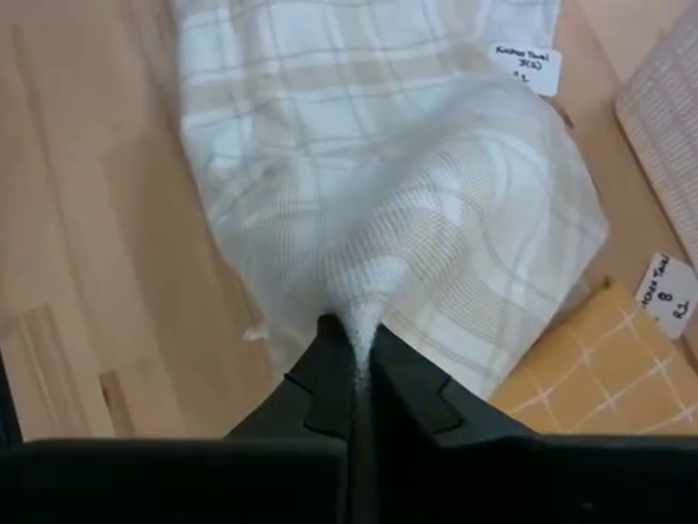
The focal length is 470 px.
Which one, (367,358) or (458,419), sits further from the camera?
(367,358)

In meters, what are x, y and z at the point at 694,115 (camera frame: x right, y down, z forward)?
(0.190, -0.081, 0.270)

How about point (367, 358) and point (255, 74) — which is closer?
point (367, 358)

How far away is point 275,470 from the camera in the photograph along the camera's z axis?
0.036 meters

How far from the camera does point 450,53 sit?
1.051ft

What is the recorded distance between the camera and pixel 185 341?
12.44 inches

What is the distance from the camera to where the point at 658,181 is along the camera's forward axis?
1.047ft

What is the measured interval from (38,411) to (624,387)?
37.5 centimetres

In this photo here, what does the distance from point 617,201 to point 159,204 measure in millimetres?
318

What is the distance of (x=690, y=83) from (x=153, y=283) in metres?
0.345

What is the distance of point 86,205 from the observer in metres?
0.331

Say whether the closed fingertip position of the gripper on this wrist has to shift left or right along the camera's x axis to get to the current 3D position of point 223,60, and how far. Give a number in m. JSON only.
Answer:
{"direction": "left", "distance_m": 0.086}

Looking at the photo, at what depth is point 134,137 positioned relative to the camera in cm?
34.0

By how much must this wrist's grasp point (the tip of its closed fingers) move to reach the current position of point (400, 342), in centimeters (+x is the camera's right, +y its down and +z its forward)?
(0.6, -0.3, -1.7)

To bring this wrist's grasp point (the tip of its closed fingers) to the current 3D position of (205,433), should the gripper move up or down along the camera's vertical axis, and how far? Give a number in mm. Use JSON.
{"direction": "down", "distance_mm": 94}

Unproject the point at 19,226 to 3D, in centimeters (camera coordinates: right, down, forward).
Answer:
(-24.1, -2.6, 32.9)

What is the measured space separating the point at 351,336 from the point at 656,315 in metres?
0.300

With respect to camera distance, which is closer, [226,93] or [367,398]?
[367,398]

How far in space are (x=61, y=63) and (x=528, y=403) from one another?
0.408 m

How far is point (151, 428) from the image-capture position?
307 mm

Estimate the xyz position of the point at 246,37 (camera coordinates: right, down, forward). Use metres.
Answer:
(-0.067, -0.147, 0.304)

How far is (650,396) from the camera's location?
0.283 m

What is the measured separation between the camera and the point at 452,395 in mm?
71

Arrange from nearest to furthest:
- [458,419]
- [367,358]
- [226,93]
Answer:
1. [458,419]
2. [367,358]
3. [226,93]

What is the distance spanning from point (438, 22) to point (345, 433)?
33.0 centimetres

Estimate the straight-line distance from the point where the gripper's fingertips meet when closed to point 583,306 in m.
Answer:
0.233

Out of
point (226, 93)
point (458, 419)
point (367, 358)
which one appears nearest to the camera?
point (458, 419)
